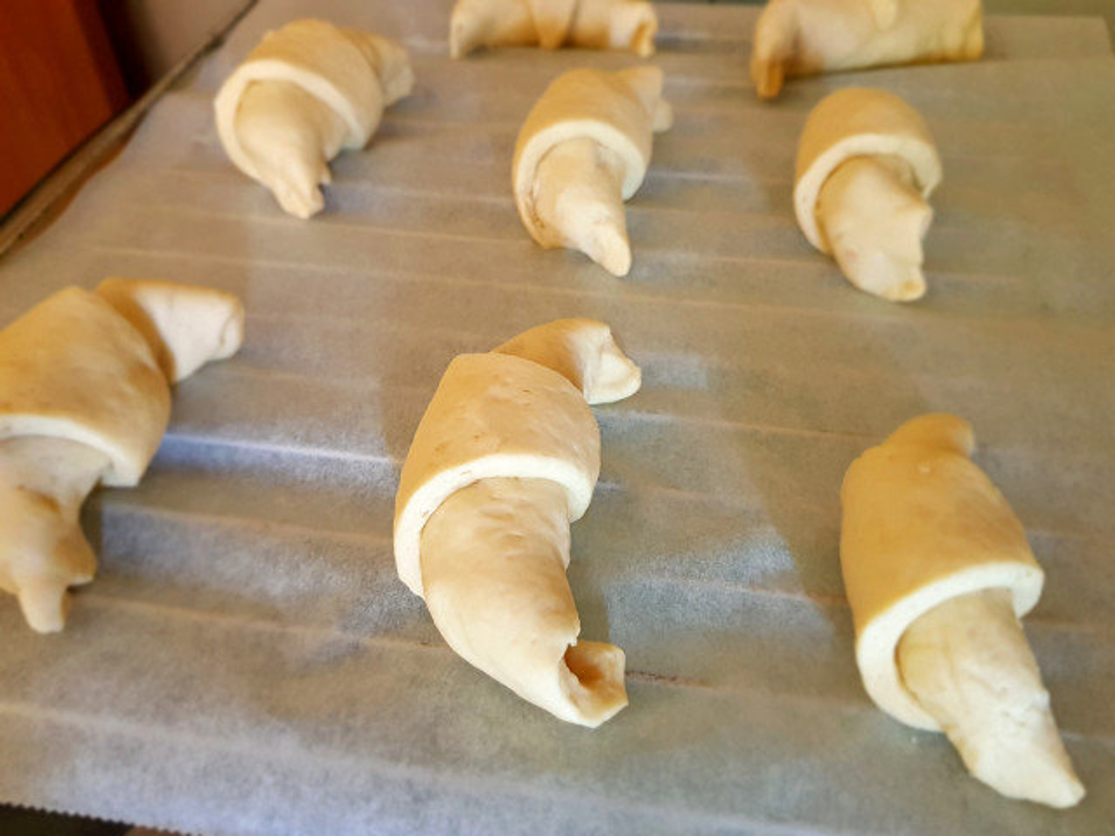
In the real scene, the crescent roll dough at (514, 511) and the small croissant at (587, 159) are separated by 15.6cm, point to point.
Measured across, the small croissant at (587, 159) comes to 4.4cm.
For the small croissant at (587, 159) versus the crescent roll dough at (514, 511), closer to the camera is the crescent roll dough.
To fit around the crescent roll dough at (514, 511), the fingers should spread 5.0cm.
